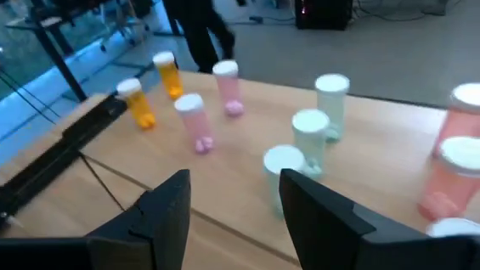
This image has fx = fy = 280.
Judging by the image, how wide do you think the pink bottle @ [188, 104] is? Roughly is fine.

0.02 m

If I'm looking through this camera, how far away is the white cap @ [285, 157]? Roughly is fine.

0.18 m

How far is the pink bottle @ [188, 104] from where the picture was taken? Roughly is fine.

0.26 m

What is the direct line distance between the pink bottle @ [188, 104] and the white cap @ [285, 157]? Roughly is fine.

0.11 m

